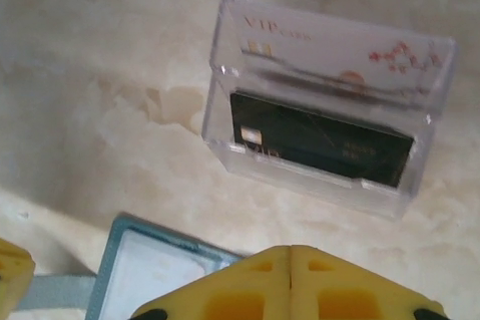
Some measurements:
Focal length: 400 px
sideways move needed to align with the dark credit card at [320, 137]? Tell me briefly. Roughly 1.4 cm right for the dark credit card at [320, 137].
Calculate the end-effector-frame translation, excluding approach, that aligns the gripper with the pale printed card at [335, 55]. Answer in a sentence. Move the gripper 2.0 cm right and 1.9 cm up.
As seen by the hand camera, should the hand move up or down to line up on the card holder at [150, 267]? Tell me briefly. Needs to go down.
